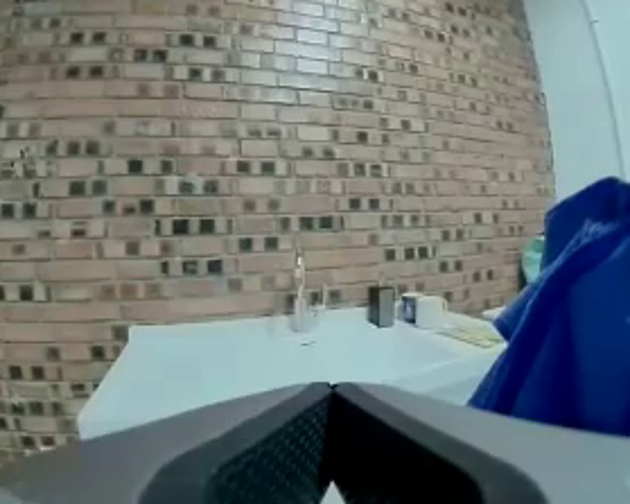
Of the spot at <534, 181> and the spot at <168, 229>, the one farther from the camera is the spot at <534, 181>.
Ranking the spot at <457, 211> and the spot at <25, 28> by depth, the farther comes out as the spot at <457, 211>.
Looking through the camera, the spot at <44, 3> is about 74.1 cm away.
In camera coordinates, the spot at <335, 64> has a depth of 105.5 cm.
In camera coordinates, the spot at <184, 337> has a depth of 91.4 cm.
